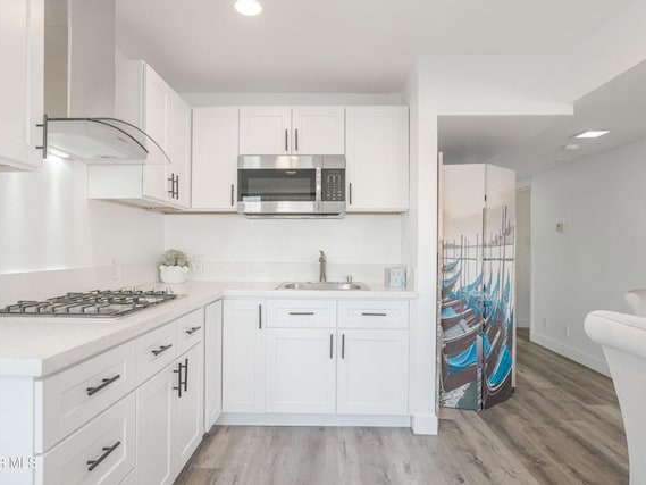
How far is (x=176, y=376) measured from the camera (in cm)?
176

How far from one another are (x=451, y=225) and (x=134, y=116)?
2.19 meters

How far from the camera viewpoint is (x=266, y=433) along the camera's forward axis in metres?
2.44

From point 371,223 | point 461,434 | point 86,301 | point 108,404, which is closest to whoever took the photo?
point 108,404

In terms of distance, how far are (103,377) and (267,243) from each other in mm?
2010

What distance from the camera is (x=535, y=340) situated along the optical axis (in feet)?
15.7

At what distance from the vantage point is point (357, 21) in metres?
2.11

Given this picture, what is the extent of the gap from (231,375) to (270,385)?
266 mm

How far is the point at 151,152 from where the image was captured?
1822 millimetres

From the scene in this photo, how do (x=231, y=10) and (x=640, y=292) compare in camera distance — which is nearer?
(x=640, y=292)

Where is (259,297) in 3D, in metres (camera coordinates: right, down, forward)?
(-0.41, 0.35, 2.47)

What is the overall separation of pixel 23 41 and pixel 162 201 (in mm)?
1235

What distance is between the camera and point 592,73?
2277mm

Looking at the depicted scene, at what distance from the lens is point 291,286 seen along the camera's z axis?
2.94m

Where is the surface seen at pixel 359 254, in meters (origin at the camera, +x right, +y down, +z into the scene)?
(0.29, 0.10, 3.12)

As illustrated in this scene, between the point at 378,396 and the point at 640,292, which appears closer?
the point at 640,292

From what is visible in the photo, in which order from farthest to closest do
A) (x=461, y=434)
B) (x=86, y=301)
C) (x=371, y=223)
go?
(x=371, y=223) → (x=461, y=434) → (x=86, y=301)

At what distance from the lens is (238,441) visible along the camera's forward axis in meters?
2.33

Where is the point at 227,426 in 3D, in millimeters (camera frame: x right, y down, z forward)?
(-632, 1217, 2530)

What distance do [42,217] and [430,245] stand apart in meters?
2.17

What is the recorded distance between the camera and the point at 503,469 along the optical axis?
207 centimetres

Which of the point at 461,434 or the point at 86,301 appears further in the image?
the point at 461,434

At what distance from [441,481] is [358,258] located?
162 centimetres
